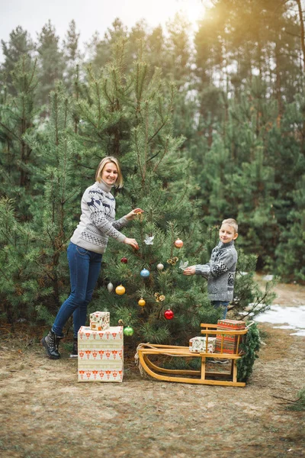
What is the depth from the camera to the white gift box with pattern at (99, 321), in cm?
402.3
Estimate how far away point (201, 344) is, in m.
4.07
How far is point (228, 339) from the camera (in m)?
4.15
